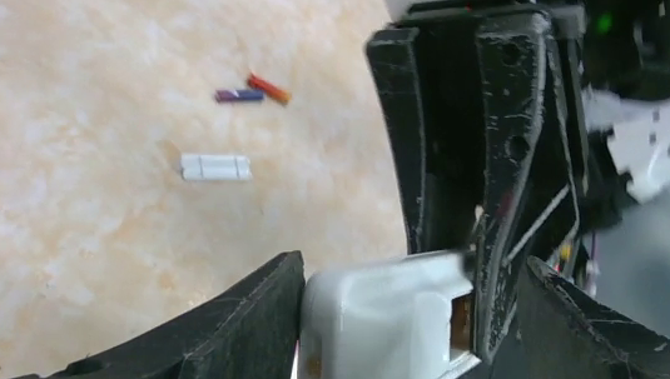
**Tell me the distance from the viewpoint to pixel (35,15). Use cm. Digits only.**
47.4

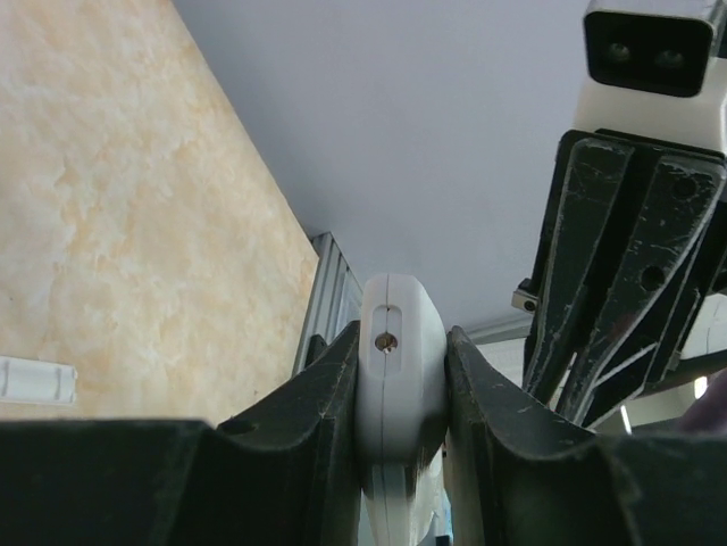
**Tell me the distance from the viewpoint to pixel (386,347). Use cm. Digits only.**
10.9

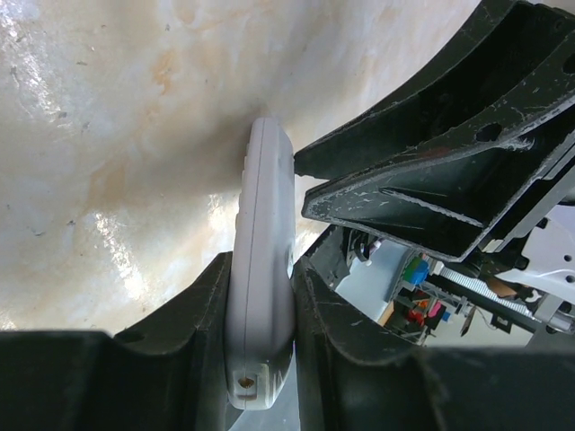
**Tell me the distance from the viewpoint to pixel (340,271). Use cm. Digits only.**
44.7

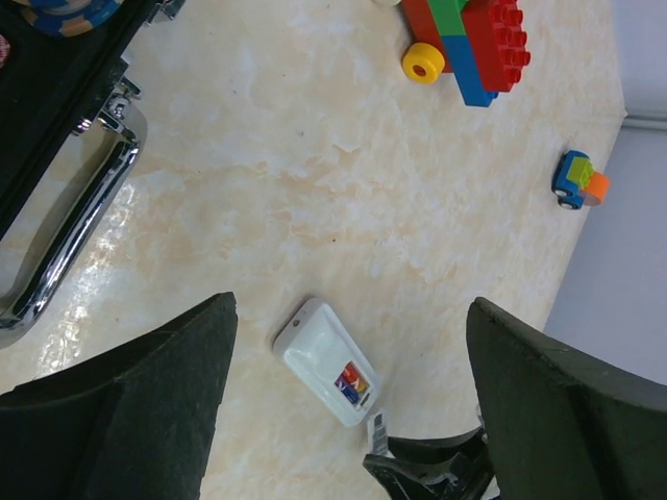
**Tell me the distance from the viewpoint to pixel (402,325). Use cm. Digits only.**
41.7

